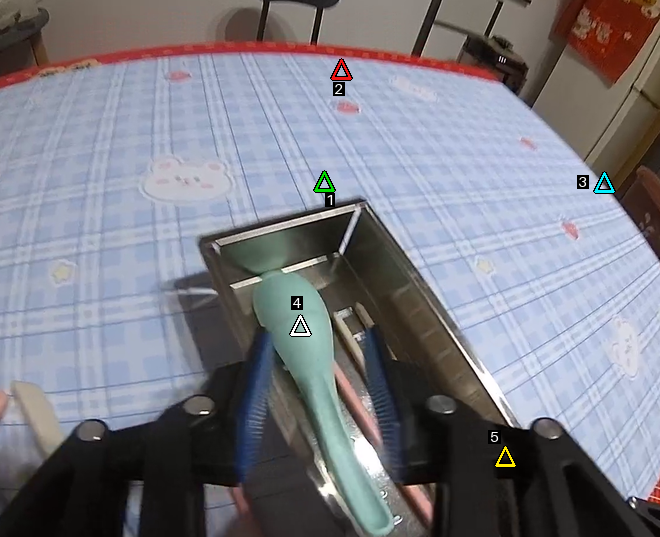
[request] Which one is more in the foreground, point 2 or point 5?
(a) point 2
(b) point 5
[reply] (b) point 5
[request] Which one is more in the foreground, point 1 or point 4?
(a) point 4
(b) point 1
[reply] (a) point 4
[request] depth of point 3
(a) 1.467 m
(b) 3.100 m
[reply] (a) 1.467 m
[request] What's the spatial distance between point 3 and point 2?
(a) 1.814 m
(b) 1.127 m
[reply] (a) 1.814 m
